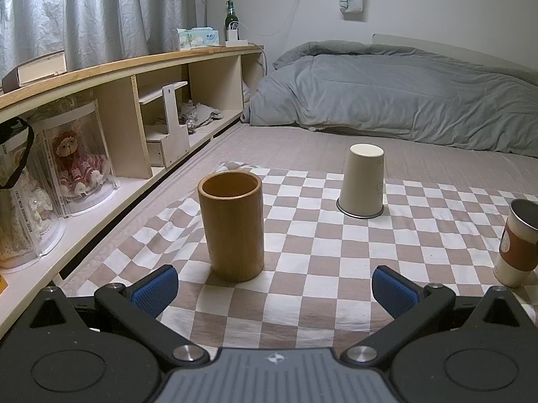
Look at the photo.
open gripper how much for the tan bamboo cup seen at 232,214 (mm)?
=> 66 mm.
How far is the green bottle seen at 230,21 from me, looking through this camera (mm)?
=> 1284 mm.
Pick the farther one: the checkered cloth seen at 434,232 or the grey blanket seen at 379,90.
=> The grey blanket.
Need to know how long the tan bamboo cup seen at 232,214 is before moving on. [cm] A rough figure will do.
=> 13 cm.
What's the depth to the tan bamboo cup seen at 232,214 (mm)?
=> 300 mm.
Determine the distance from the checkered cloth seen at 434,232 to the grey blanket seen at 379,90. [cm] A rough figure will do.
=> 81 cm.
